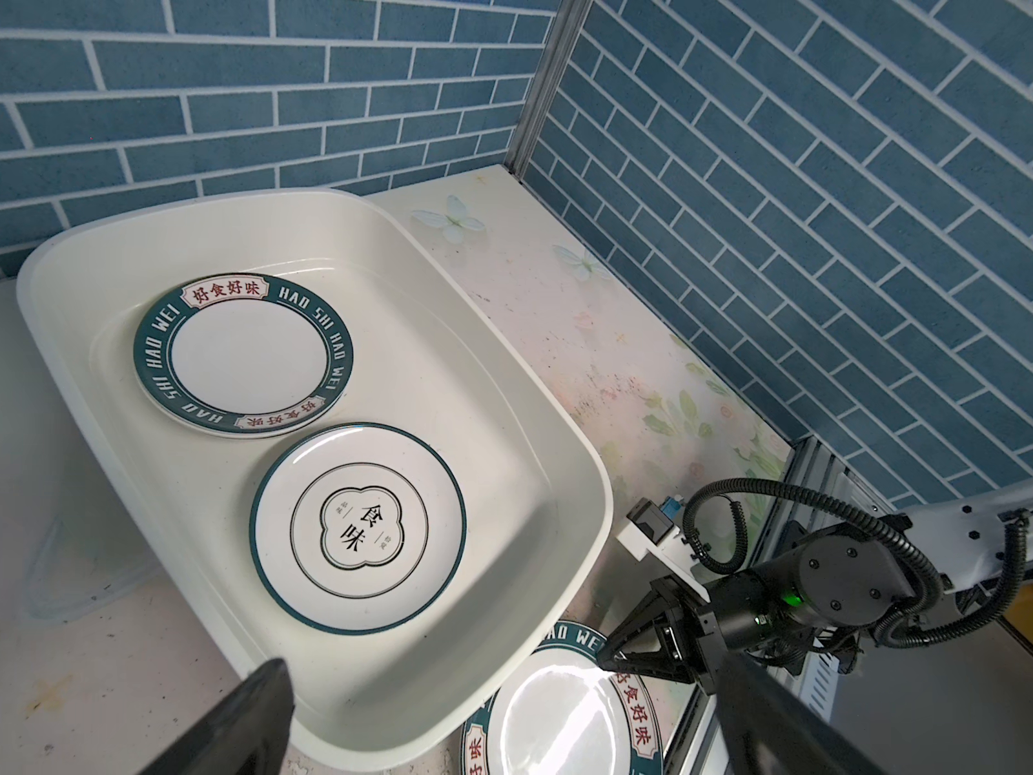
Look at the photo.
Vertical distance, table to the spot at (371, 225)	79 millimeters
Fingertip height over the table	305 millimeters
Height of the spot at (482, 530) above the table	0 millimeters
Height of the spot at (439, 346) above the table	29 millimeters
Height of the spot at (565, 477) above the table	44 millimeters
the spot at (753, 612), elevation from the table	127 millimeters
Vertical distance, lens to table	405 millimeters
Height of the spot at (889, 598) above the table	217 millimeters
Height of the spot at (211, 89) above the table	131 millimeters
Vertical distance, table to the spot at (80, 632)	0 millimeters
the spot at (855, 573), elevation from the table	210 millimeters
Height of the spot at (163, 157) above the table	74 millimeters
